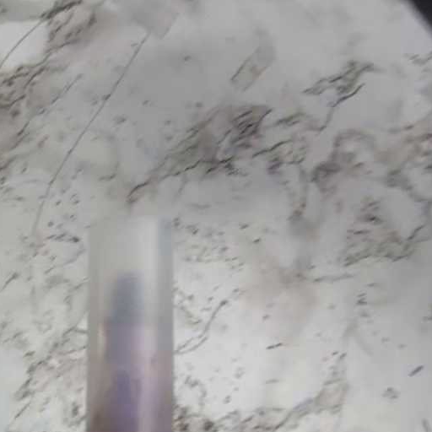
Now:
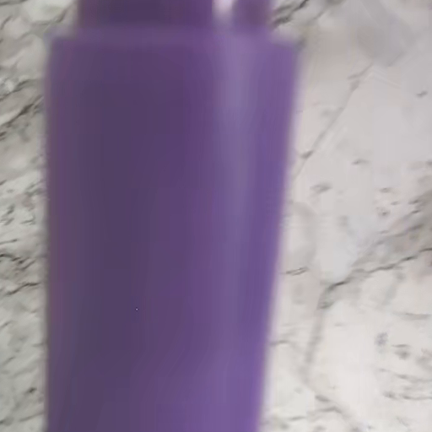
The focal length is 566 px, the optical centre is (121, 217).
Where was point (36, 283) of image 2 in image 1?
out of view
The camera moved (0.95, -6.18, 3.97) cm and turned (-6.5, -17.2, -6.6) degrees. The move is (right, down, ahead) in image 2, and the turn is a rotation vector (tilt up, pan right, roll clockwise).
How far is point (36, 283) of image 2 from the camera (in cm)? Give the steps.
Match in image 1: out of view, so can't triangulate
Estimated depth ≈ 18.7 cm
